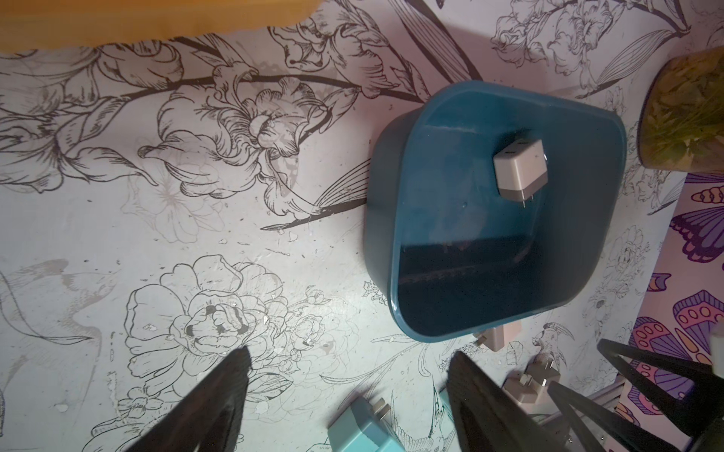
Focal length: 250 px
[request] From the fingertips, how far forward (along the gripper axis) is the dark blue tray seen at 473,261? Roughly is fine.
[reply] 6 inches
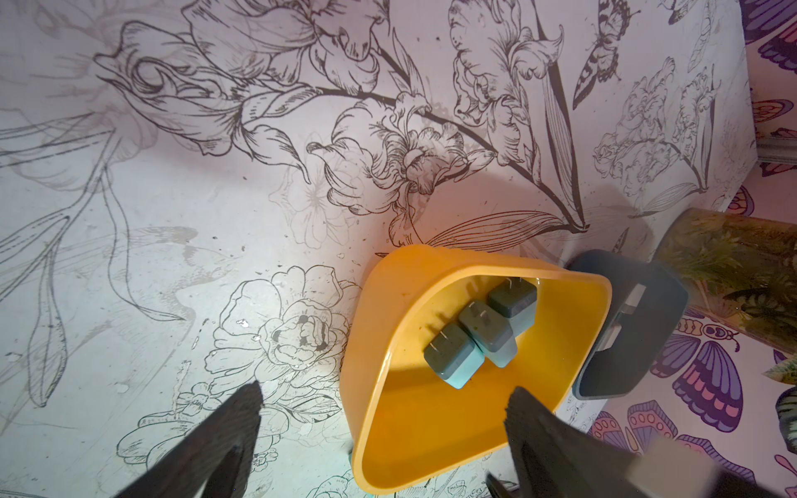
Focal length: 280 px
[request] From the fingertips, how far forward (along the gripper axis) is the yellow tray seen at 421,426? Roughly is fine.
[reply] 3 inches
